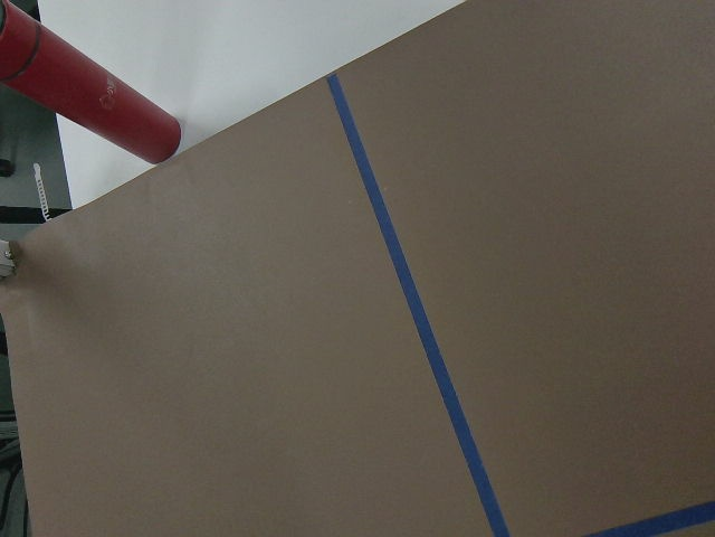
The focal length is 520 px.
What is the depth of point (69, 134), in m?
0.679
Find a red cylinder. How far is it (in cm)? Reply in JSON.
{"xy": [40, 66], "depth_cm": 45.2}
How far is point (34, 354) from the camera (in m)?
0.502
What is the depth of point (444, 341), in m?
0.376
